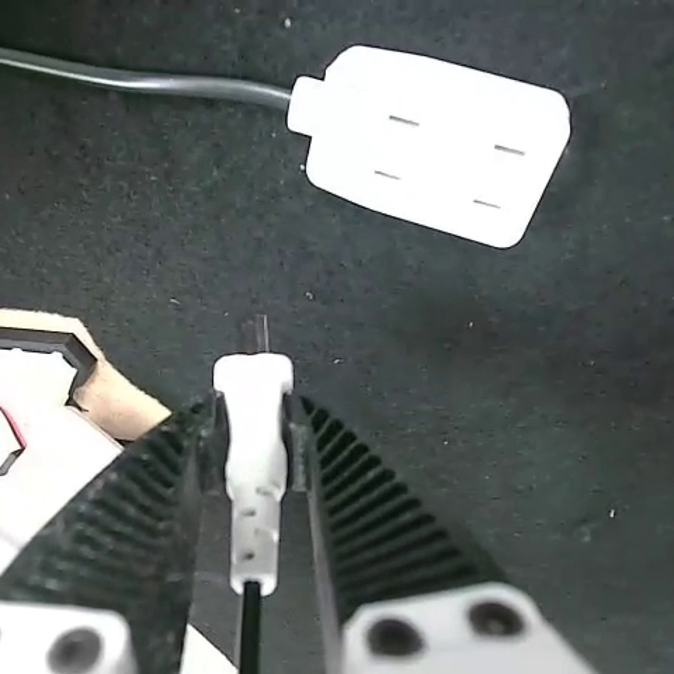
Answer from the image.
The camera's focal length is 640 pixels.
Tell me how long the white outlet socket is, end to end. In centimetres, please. 5.8
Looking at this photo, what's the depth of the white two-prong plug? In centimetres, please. 12.9
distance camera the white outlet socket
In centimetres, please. 13.6
